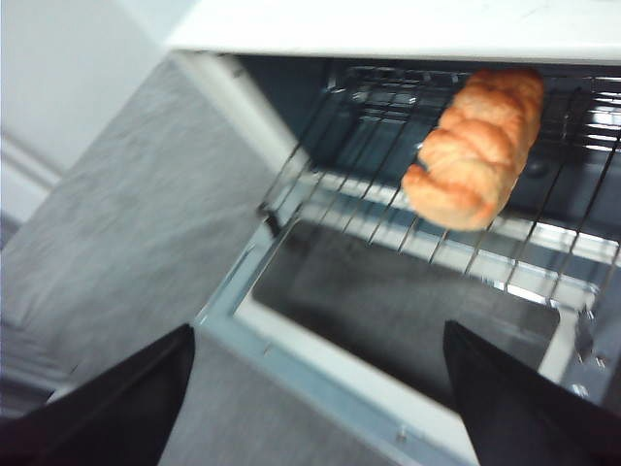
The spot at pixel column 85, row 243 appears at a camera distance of 59.5 cm.
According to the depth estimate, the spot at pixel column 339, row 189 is 38.8 cm from the camera.
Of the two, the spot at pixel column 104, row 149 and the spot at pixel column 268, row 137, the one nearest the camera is the spot at pixel column 268, row 137.
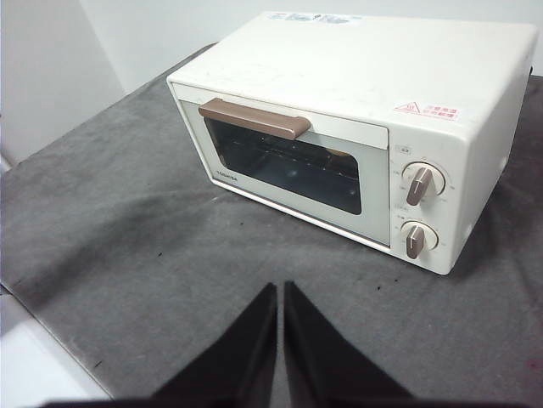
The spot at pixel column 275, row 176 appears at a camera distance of 55.3 cm.
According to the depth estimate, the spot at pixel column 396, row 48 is 40.8 cm from the camera.
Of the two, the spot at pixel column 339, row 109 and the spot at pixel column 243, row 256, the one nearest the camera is the spot at pixel column 339, row 109.
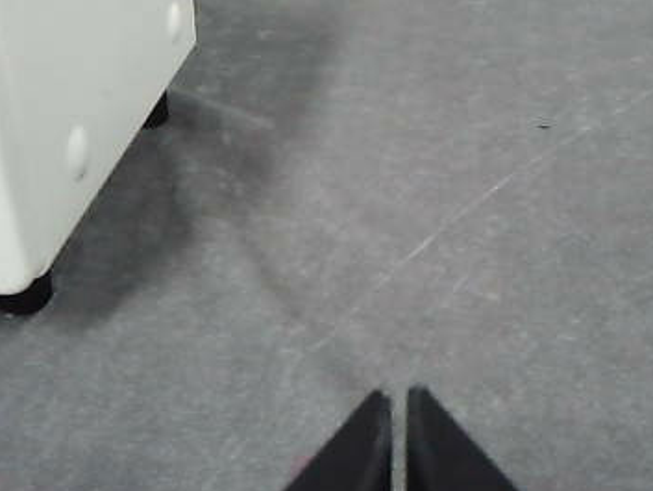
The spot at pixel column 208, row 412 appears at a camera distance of 27.4 cm.
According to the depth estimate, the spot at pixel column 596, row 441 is 26.6 cm from the camera.
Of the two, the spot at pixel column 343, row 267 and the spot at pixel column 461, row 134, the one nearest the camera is the spot at pixel column 343, row 267.
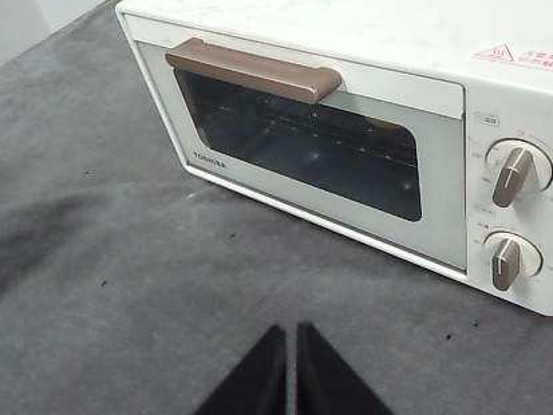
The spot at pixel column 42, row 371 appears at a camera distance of 49.3 cm.
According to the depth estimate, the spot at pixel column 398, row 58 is 34.4 cm from the camera.
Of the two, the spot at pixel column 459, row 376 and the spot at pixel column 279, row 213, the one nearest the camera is the spot at pixel column 459, row 376.
